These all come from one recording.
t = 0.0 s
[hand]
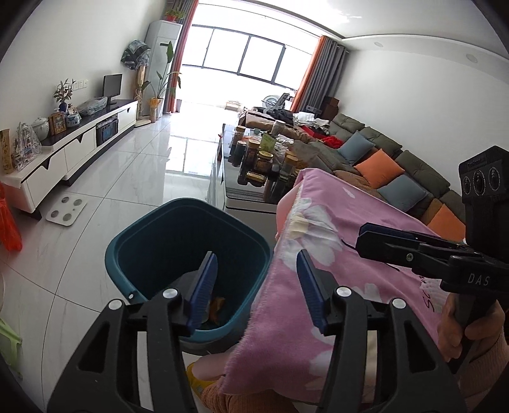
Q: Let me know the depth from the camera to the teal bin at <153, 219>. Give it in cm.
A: 26.9 centimeters
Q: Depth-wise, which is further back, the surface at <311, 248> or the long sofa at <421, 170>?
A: the long sofa at <421, 170>
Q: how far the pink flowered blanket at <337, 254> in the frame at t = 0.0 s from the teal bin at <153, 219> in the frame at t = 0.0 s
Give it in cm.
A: 26.9 centimeters
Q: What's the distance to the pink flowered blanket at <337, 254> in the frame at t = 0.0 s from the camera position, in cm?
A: 23.1 centimeters
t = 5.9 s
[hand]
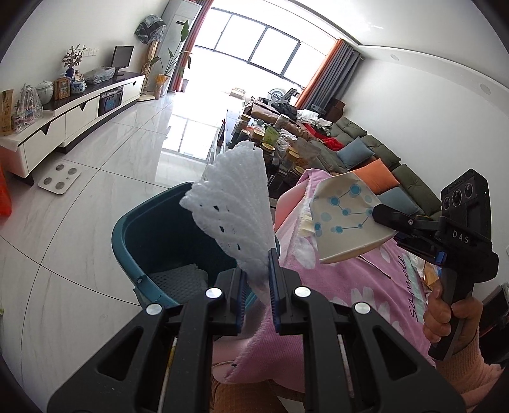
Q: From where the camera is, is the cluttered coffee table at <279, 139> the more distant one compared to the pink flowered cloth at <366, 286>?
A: yes
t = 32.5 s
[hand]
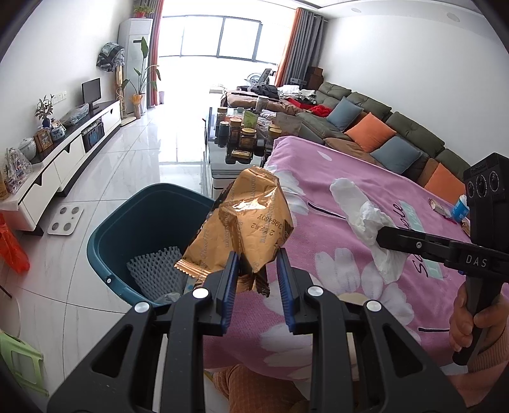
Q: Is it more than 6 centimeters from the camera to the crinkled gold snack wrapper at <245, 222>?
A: yes
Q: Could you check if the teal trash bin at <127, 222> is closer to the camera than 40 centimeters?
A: yes
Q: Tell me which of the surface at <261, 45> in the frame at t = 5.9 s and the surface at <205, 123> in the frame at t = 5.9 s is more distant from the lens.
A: the surface at <261, 45> in the frame at t = 5.9 s
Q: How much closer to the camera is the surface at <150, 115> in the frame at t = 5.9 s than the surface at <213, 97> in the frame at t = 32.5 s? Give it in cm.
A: 178.7 centimeters
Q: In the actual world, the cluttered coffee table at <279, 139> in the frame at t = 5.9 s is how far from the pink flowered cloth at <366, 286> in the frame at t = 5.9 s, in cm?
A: 107.8 centimeters
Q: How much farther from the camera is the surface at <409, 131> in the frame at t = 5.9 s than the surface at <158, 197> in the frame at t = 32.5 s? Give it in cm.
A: 146.9 centimeters
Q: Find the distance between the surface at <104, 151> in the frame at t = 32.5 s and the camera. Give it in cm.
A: 157.3 centimeters
